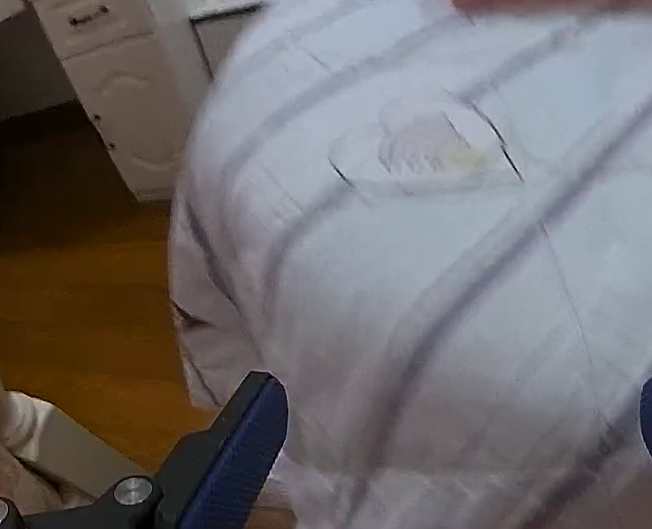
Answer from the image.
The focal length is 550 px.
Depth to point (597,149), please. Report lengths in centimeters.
18.6

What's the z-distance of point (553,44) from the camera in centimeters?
24.4

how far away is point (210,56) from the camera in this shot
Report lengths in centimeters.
126.4

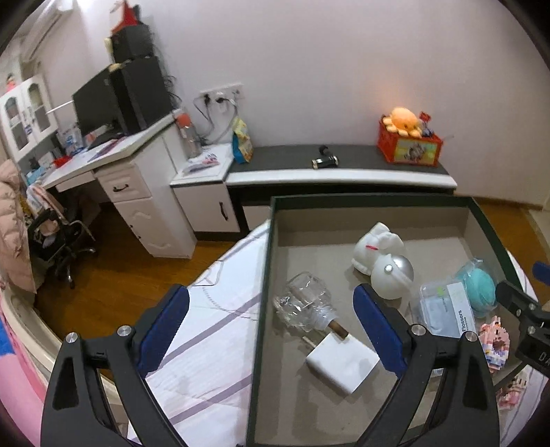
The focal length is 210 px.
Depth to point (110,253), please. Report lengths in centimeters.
127.5

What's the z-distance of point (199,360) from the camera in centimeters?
16.4

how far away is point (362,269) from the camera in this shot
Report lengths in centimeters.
19.6

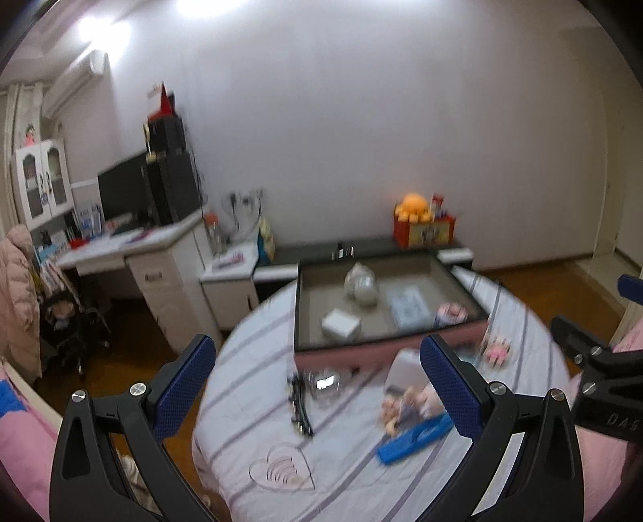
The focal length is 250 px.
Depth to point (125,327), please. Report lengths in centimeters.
153.3

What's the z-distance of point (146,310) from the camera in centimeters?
172.0

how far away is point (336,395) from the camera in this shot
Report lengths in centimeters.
28.0

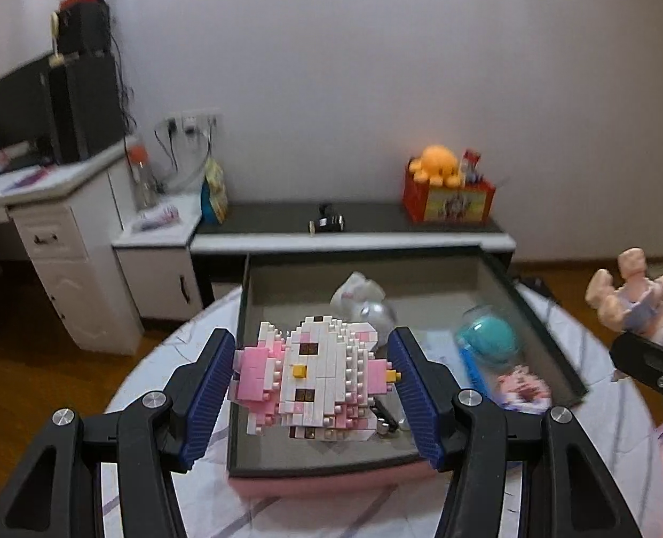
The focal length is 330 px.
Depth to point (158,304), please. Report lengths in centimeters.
113.7

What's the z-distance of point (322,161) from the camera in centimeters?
125.8

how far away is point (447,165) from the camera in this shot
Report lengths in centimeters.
108.9

